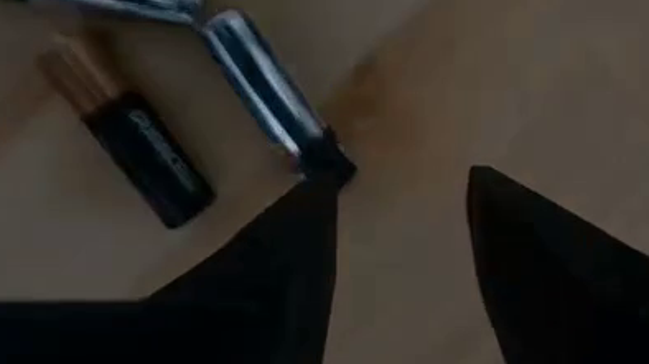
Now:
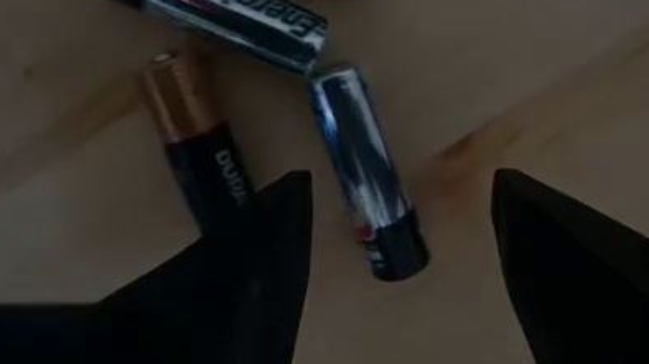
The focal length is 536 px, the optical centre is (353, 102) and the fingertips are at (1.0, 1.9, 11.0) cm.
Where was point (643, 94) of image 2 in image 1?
out of view
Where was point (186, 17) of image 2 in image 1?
out of view
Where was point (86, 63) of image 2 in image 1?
out of view
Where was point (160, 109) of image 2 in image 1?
[69, 87]
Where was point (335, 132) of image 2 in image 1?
[237, 74]
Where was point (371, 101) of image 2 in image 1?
[260, 34]
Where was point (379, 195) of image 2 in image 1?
[292, 121]
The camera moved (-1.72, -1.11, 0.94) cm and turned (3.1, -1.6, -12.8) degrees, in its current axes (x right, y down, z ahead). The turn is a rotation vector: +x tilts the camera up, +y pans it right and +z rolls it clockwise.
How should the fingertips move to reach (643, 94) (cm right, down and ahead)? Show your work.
Match in image 1: out of view, so can't triangulate
Estimated depth ~ 13.1 cm
Right of the camera = (x - centre x) * depth / focal length = (643 - 353) * 13.1 / 536 = 7.1 cm
Down from the camera = (y - centre y) * depth / focal length = (94 - 102) * 13.1 / 536 = -0.2 cm
From the fingertips = (right, down, depth) - fingertips = (7.1, -0.2, 13.1) - (1.0, 1.9, 11.0) = (6.1, -2.1, 2.1) cm
Would closing now pinch that exact spot? no
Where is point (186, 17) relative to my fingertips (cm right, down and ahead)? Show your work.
Match in image 1: out of view, so can't triangulate
Estimated depth ~ 9.5 cm
Right of the camera = (x - centre x) * depth / focal length = (186 - 353) * 9.5 / 536 = -3.0 cm
Down from the camera = (y - centre y) * depth / focal length = (17 - 102) * 9.5 / 536 = -1.5 cm
From the fingertips = (right, down, depth) - fingertips = (-3.0, -1.5, 9.5) - (1.0, 1.9, 11.0) = (-4.0, -3.4, -1.5) cm
Would closing now pinch that exact spot? no
